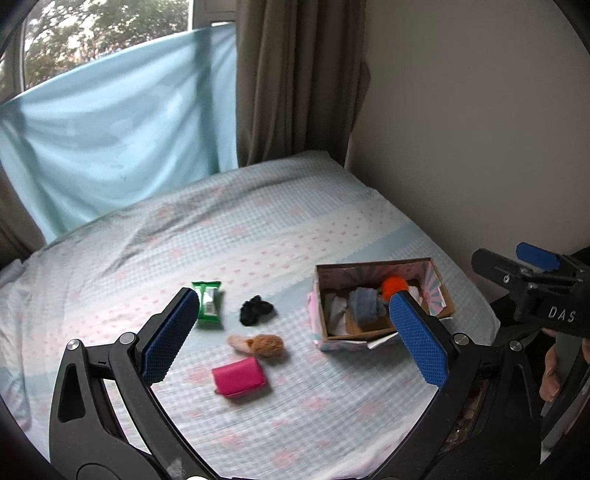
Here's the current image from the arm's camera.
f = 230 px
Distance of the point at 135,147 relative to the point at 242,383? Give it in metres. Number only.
0.962
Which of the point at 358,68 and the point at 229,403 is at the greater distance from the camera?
point at 358,68
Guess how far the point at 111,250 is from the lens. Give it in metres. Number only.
0.561
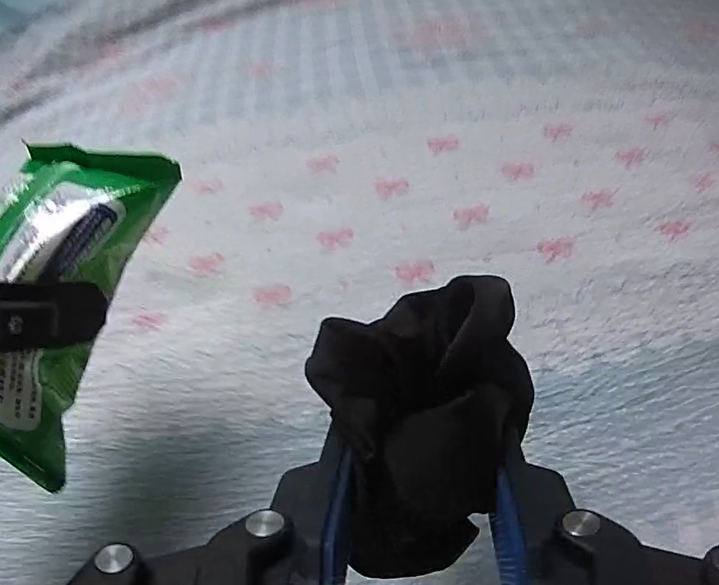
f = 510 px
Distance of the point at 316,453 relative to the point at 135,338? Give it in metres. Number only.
0.096
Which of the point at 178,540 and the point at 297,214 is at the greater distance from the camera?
point at 297,214
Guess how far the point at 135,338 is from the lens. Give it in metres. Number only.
0.200
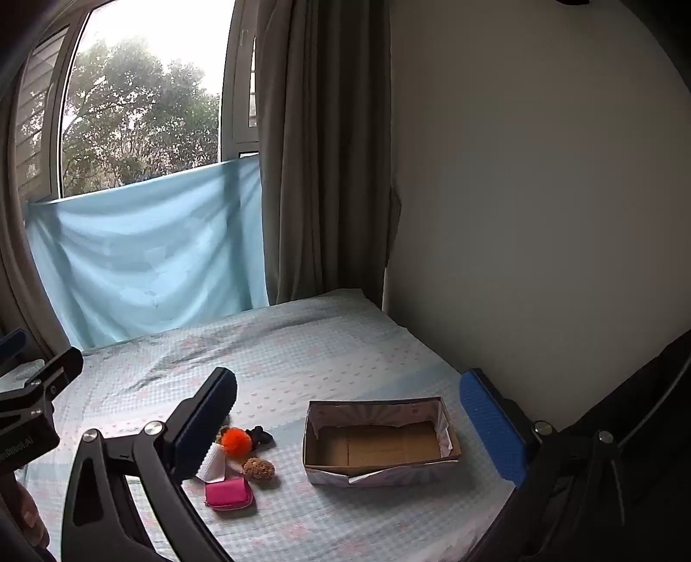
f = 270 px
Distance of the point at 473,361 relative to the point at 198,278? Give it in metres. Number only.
1.175
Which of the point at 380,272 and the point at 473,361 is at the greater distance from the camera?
point at 380,272
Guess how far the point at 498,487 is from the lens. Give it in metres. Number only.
0.368
